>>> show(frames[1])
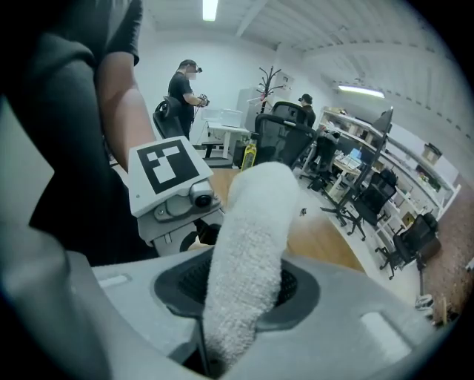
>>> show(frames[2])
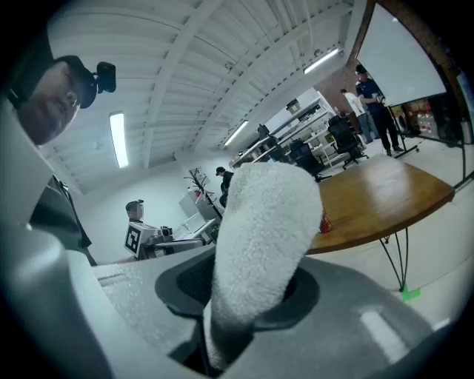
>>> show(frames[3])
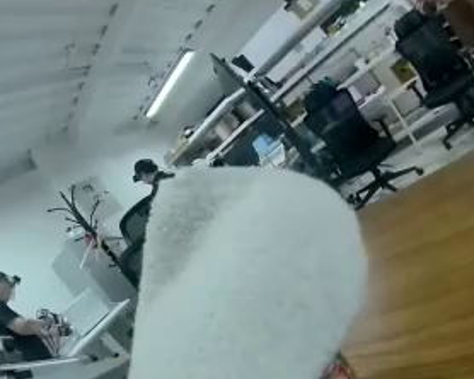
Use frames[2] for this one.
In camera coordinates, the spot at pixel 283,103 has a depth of 3008 millimetres.
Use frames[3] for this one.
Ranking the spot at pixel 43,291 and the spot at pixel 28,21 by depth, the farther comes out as the spot at pixel 43,291.
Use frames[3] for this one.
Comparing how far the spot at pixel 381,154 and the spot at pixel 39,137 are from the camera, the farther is the spot at pixel 39,137.
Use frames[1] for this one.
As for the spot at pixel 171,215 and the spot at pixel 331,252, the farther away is the spot at pixel 331,252.
